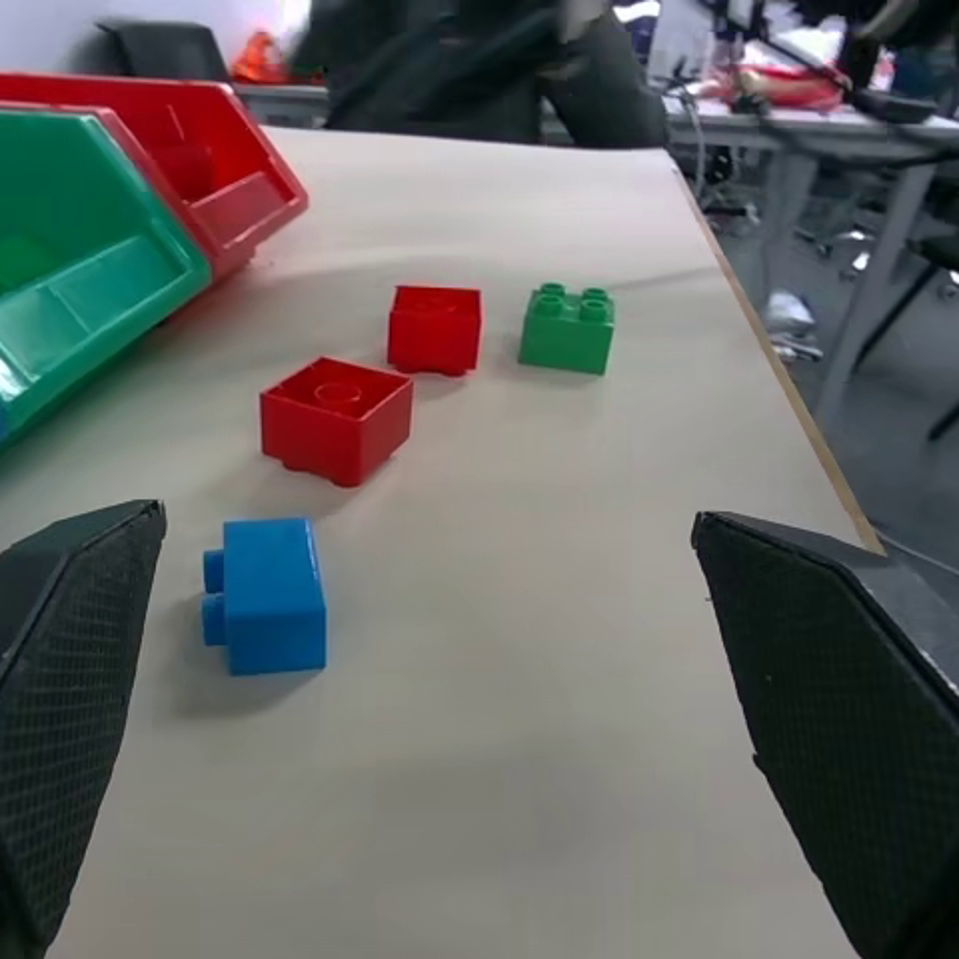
To swap the places of the green block at (568, 328) and the red block at (338, 418), which way in the image must the green block at (568, 328) move, right or left?
Answer:
Left.
Viewing this photo the right way up, on which side of the green block at (568, 328) does the red block at (338, 418) appear: right or left?
Answer:
Left.
